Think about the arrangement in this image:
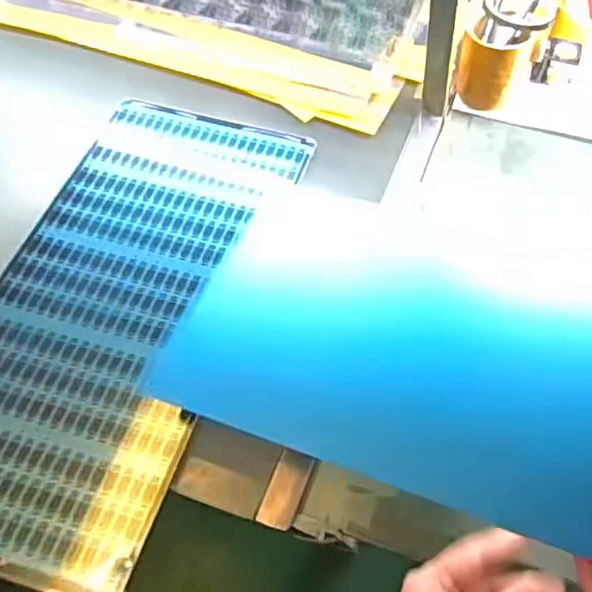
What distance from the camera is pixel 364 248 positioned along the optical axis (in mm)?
631

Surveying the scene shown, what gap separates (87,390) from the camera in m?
0.591

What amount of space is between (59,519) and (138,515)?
0.065m

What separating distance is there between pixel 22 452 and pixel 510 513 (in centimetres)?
45.0

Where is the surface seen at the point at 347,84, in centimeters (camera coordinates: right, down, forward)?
(6.7, -27.3, 70.7)

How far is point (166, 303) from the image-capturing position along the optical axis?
0.617 metres

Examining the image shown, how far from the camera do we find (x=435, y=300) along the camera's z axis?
607 millimetres

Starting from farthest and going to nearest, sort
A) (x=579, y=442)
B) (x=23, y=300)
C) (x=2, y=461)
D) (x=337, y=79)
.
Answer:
(x=337, y=79) > (x=23, y=300) > (x=2, y=461) > (x=579, y=442)

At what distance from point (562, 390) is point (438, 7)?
40.4cm

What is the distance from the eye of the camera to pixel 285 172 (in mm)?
676

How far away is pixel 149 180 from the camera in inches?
27.34

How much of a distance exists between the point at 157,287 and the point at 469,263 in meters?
0.330

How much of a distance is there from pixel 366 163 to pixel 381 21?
0.787ft

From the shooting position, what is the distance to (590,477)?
19.55 inches

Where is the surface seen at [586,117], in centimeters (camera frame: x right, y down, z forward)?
(37.7, -23.2, 66.7)

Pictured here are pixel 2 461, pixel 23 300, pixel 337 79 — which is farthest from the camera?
pixel 337 79

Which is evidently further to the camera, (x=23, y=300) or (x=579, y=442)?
(x=23, y=300)

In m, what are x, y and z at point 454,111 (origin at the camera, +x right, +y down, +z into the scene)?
(0.204, -0.239, 0.689)

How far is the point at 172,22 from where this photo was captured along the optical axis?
79.4cm

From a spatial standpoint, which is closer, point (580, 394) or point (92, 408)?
point (580, 394)

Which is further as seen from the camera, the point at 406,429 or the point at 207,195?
the point at 207,195

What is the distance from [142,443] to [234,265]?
0.191m

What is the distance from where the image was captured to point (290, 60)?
28.85 inches
